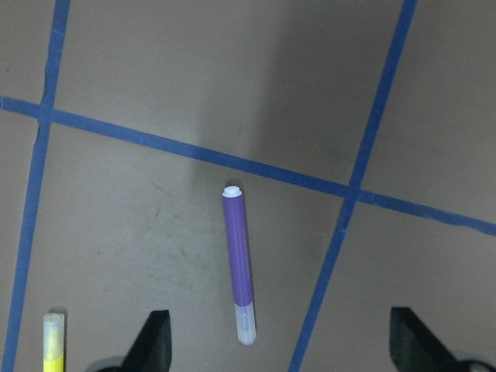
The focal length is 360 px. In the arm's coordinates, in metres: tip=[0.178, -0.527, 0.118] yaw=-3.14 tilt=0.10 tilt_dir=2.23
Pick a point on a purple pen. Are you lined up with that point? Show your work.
Purple pen: pixel (233, 201)
Spot straight below the gripper: (255, 225)
Error right in the image: about -0.018 m
Error up in the image: about 0.024 m
Image right, in the arm's axes = (cos(yaw), sin(yaw)) = (cos(-3.14), sin(-3.14)) = (-1.000, -0.002)
Image up, in the arm's axes = (-sin(yaw), cos(yaw)) = (0.002, -1.000)
Move = error right * image right + error up * image up = -0.018 * (-1.000, -0.002) + 0.024 * (0.002, -1.000) = (0.018, -0.024) m
Target = tip + move = (0.178, -0.527) + (0.018, -0.024) = (0.196, -0.551) m
Length of the move = sqrt(0.018^2 + (-0.024)^2) = 0.030 m
Lined up (within 0.02 m)? 0.030 >= 0.02, so no
